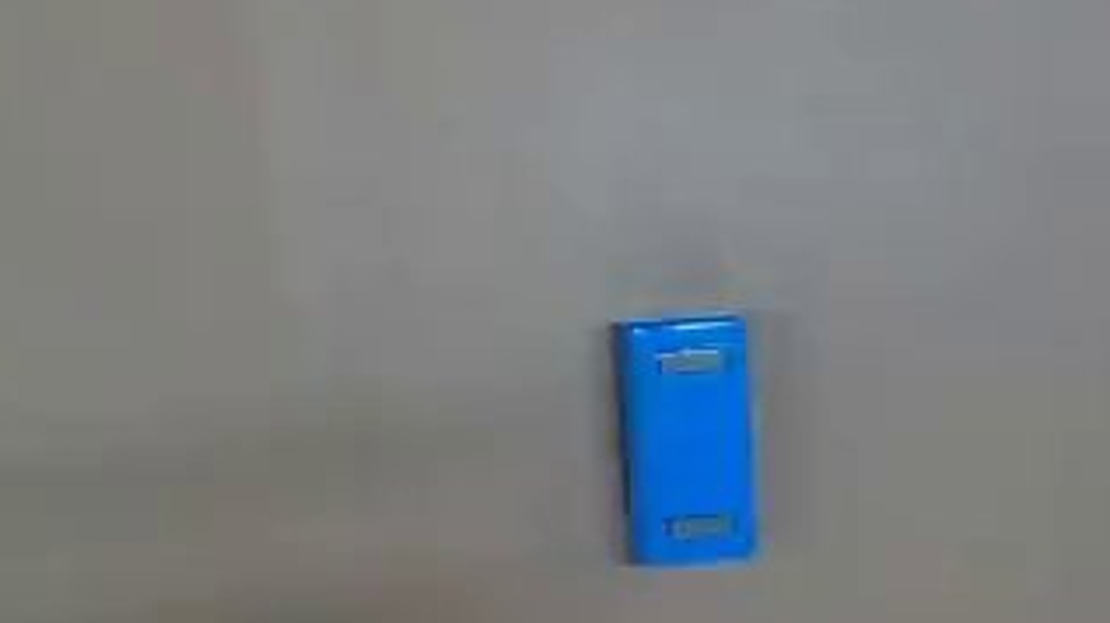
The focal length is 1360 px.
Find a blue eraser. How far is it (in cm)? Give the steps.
Location: (684, 372)
Endpoints: (679, 319), (696, 560)
Apparent size = sqrt((696 - 679)**2 + (560 - 319)**2) = 242 px
Real size ~ 10.7 cm
Depth = focal length * real size / apparent size = 1360 * 10.7 / 242 = 60.1 cm
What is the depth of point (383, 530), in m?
0.616
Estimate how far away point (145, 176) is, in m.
0.596
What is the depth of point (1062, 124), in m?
0.614
